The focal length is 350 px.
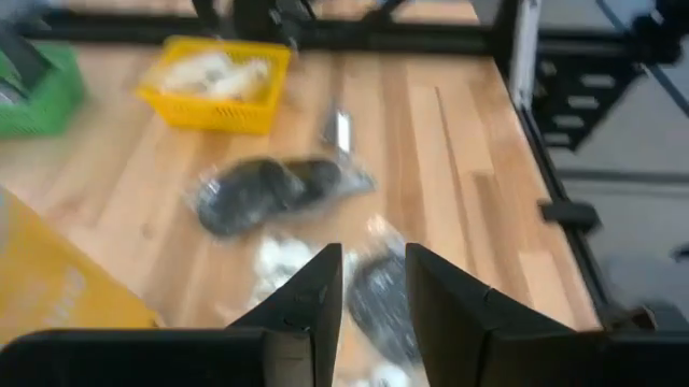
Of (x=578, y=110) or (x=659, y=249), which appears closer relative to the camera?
(x=578, y=110)

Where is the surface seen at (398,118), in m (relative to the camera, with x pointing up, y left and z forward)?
(0.101, -0.067, 0.450)

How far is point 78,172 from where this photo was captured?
0.382 m

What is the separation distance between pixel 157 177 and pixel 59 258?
0.776 feet

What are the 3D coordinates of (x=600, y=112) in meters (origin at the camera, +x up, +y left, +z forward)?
(0.145, -0.435, 0.591)

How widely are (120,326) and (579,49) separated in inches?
25.81

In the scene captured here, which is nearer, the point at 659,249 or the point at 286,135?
the point at 286,135

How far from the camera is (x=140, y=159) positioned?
39.6 cm

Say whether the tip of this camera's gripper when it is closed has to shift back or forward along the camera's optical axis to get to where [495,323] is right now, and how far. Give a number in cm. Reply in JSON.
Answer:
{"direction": "back", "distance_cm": 5.0}

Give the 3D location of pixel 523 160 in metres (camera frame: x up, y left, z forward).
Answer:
(0.043, -0.211, 0.414)

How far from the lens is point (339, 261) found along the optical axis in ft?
0.297

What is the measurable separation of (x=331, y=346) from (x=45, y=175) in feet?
1.470

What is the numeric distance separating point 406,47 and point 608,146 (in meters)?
1.619

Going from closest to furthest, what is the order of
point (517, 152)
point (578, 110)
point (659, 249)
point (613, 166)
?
1. point (517, 152)
2. point (578, 110)
3. point (659, 249)
4. point (613, 166)

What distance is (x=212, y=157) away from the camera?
401 mm

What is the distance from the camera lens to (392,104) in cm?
46.6

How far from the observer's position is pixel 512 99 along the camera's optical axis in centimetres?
47.8

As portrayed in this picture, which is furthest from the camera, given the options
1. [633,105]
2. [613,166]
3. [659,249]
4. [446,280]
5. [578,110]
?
[633,105]

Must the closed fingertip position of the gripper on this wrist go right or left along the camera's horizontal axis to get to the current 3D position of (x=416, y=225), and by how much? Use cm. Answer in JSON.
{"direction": "right", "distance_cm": 6.1}

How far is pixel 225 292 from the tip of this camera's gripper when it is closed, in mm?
239

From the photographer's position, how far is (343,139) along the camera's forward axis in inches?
16.31

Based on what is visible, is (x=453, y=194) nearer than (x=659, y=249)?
Yes

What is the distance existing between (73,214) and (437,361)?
403 mm

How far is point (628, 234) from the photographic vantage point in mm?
1366

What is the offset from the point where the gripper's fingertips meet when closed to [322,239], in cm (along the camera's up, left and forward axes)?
(-2.3, 3.4, 23.3)

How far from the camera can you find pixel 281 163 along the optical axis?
0.372 meters

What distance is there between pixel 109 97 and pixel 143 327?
361mm
